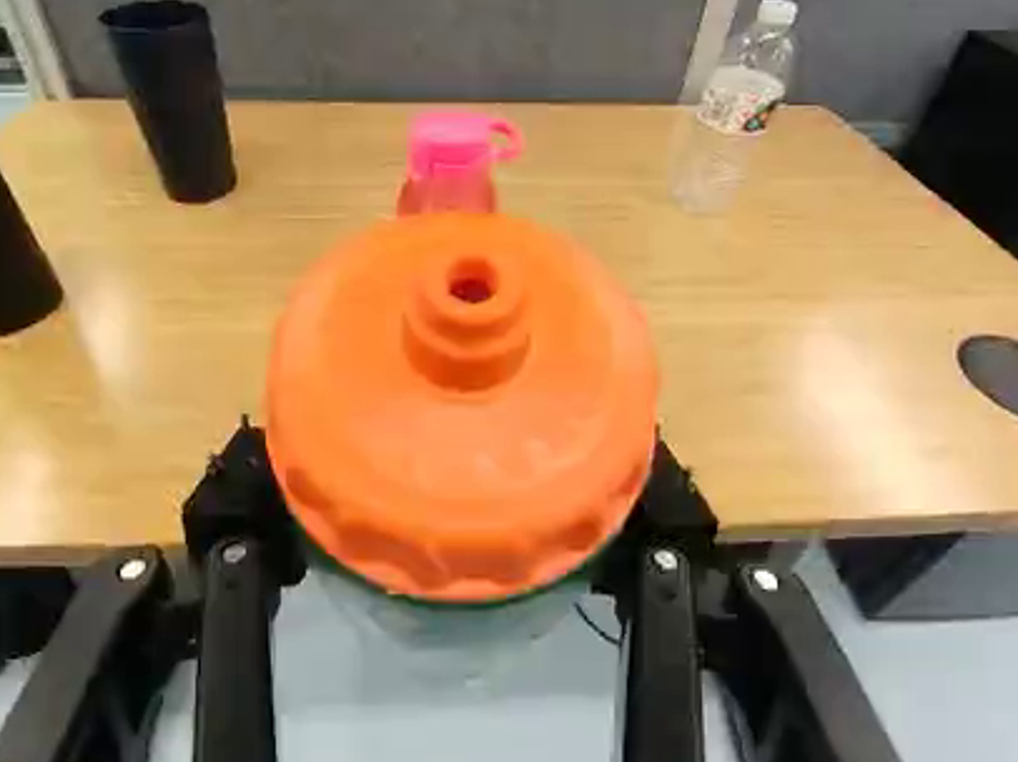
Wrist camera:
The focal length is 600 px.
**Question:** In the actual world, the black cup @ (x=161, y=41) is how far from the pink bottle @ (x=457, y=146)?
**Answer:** Approximately 0.305m.

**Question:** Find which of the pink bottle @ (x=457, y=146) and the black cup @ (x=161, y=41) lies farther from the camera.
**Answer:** The black cup, by depth.

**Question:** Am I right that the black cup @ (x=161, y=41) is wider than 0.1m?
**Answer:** No

